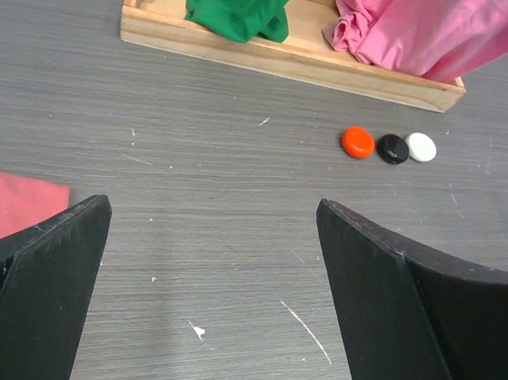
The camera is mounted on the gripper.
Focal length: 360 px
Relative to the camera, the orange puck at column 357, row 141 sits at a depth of 51.4 cm.
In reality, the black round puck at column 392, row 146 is 4.6 cm wide.
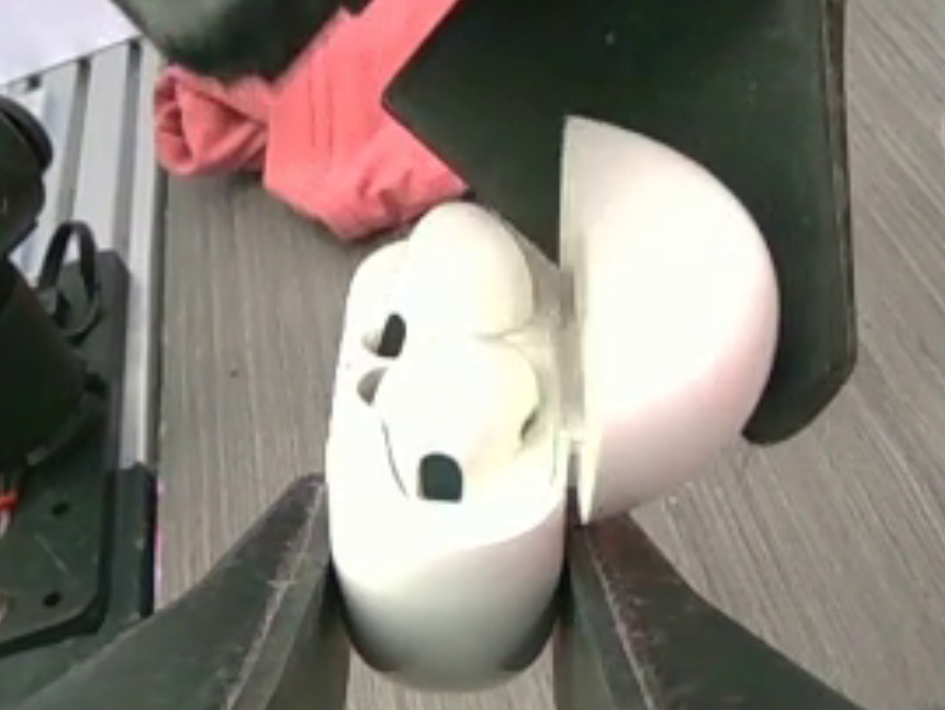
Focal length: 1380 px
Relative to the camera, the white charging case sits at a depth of 11.5 cm.
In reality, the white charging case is 4.9 cm wide.
